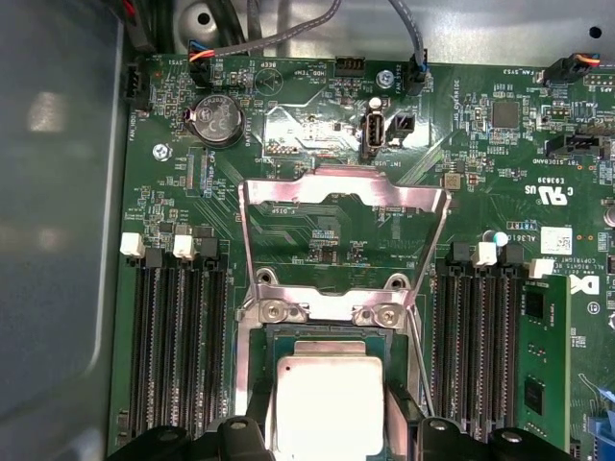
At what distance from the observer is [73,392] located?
139 millimetres

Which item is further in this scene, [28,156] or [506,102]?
[506,102]

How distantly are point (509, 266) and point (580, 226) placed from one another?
1.71 inches

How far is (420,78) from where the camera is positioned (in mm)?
150

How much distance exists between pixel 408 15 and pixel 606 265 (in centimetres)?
13.2

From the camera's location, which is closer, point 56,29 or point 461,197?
point 56,29

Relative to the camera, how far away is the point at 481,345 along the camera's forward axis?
154 mm

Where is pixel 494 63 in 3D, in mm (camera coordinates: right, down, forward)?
(88, -81, 177)

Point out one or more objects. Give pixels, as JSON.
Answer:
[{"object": "cpu cover", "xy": [289, 192]}]

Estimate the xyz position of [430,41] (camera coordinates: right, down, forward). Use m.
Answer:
(0.059, -0.092, 0.179)

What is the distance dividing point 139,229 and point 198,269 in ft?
0.10

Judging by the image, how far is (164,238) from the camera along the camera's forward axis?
0.16 m

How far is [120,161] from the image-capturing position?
0.531 ft

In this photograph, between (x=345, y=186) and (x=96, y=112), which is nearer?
(x=345, y=186)

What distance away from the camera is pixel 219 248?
0.15 meters

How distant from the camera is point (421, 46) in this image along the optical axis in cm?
12.6

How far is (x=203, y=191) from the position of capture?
0.532ft

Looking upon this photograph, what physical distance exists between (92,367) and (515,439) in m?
0.15
